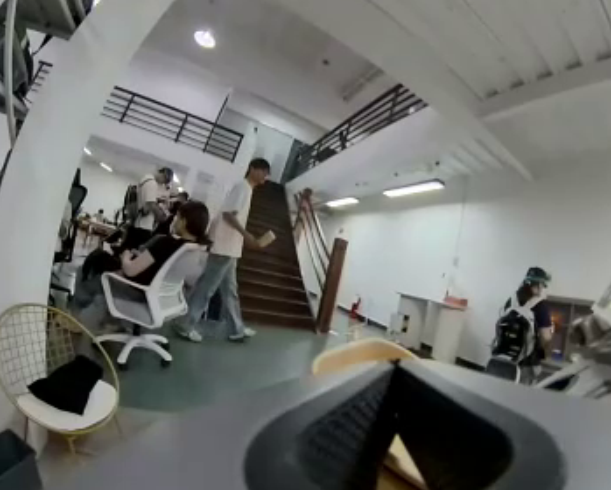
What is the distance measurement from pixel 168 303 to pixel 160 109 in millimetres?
6210

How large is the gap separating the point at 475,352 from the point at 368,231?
3.034 metres

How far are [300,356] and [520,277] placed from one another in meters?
2.431

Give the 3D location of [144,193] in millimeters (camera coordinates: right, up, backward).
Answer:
(-2022, 609, -3223)

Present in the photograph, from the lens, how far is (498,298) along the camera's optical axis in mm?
2383

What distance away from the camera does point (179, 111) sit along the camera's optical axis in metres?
6.027

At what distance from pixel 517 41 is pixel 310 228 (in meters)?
3.901

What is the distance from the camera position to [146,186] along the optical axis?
3235mm

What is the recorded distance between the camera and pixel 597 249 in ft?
4.832

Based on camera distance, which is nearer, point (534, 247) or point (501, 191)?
point (534, 247)

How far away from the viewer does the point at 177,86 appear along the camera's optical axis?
6.102 metres

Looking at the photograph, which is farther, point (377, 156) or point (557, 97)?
point (377, 156)

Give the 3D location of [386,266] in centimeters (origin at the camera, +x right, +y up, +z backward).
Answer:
(133.2, -37.9, -428.2)

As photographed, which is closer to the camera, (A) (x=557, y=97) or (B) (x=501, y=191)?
(A) (x=557, y=97)

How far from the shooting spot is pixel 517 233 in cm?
232.3

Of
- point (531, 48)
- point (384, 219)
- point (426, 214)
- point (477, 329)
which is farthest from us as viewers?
point (384, 219)

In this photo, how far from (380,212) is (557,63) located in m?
3.831

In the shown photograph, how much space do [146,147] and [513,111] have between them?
690.1cm

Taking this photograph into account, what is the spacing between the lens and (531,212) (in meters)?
2.195

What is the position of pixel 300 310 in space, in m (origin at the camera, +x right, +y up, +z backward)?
(-0.089, -0.891, -3.622)

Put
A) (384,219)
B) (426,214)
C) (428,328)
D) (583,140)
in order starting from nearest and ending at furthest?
(583,140) → (428,328) → (426,214) → (384,219)

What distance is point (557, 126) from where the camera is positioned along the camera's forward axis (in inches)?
61.77

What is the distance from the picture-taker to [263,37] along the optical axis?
4.978m
